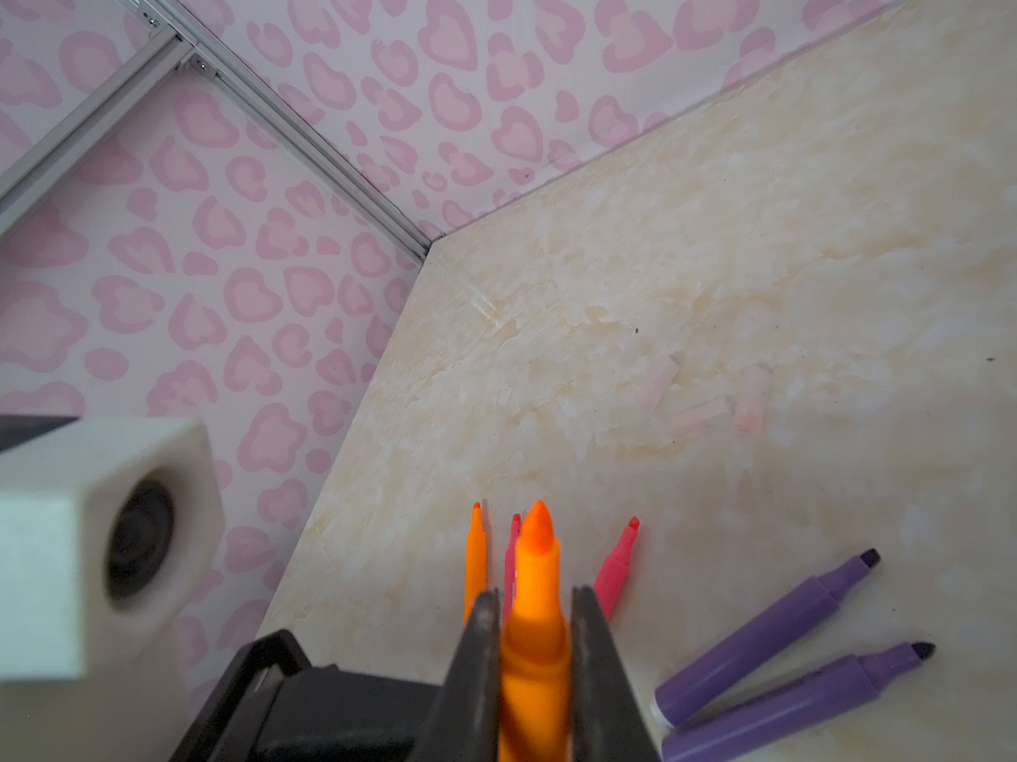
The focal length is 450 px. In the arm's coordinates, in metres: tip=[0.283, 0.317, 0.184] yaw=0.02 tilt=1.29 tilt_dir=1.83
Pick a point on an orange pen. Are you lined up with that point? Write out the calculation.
Orange pen: at (536, 634)
Going straight down, the gripper lands at: (778, 704)
Offset right in the picture: about 0.011 m, ignoring height (the point only appears left of the landing spot because of the viewpoint)
Offset up in the picture: about -0.006 m, ignoring height (the point only appears above the landing spot because of the viewpoint)
Picture right, in the arm's axes = (cos(yaw), sin(yaw)) = (cos(0.02), sin(0.02)) = (1.000, 0.020)
Picture up, in the arm's axes = (-sin(yaw), cos(yaw)) = (-0.020, 1.000)
Move = offset right * picture right + offset up * picture up = 0.011 * (1.000, 0.020) + (-0.006) * (-0.020, 1.000) = (0.011, -0.006) m
Target = tip + move = (0.283, 0.317) + (0.011, -0.006) = (0.294, 0.311) m
Distance to move = sqrt(0.011^2 + (-0.006)^2) = 0.013 m
Lined up (within 0.02 m)? 0.013 < 0.02, so yes
